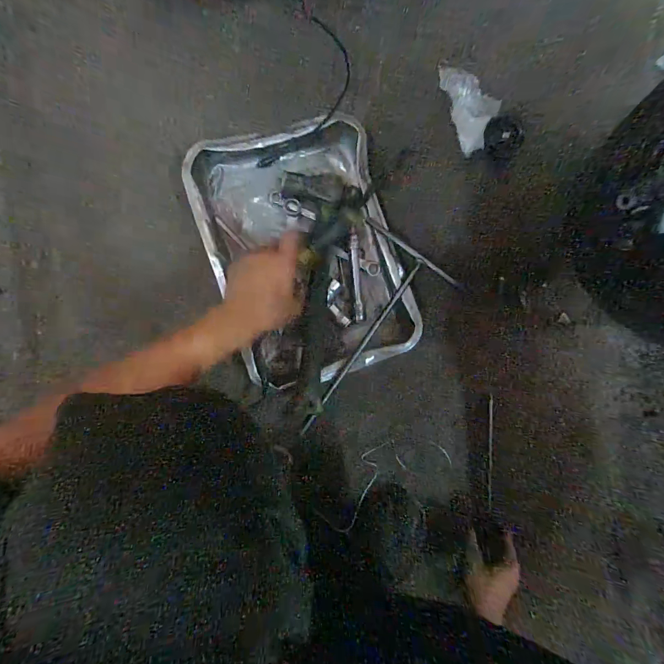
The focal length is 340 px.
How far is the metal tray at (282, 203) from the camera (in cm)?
49.1
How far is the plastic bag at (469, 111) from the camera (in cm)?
53.0
